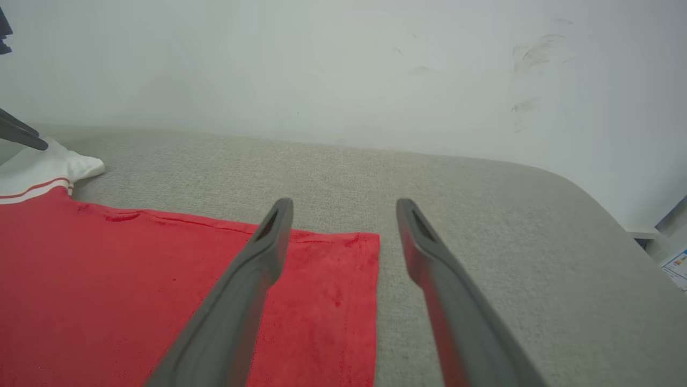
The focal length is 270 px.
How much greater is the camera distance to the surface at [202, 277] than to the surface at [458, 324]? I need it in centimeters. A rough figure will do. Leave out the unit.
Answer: 12
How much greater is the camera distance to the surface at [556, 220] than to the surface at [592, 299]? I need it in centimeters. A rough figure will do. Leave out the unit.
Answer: 7
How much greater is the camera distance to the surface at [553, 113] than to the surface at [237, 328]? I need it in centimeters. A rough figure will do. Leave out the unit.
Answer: 42
